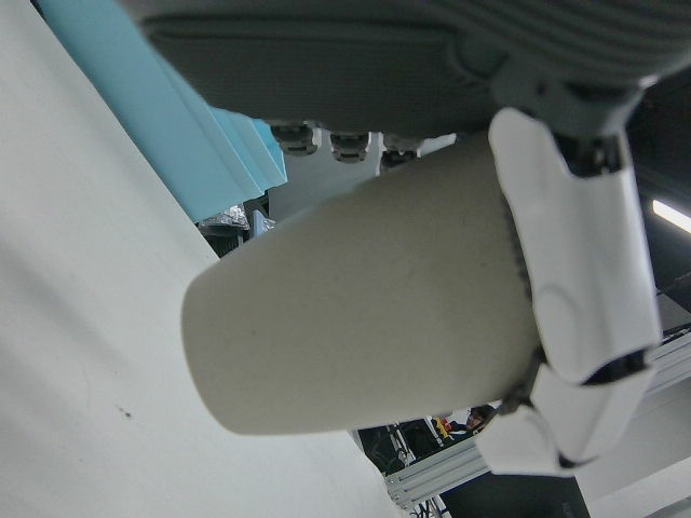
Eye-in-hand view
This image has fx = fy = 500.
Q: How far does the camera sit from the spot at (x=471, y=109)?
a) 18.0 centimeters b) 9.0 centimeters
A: b
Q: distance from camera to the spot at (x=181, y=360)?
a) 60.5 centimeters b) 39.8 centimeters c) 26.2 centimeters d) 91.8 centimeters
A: b
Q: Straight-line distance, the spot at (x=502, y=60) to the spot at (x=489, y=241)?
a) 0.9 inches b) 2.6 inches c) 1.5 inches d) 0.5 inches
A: c
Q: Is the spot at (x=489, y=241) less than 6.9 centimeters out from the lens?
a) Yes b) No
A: b
